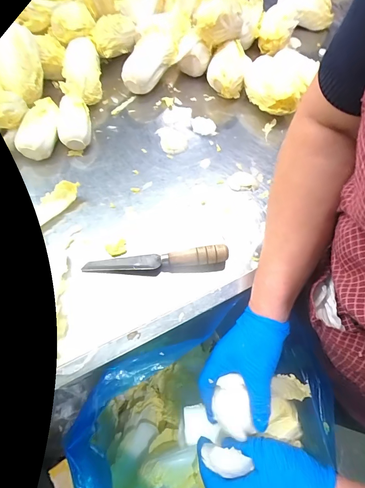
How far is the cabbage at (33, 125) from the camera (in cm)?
48.6
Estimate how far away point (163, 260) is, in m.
0.385
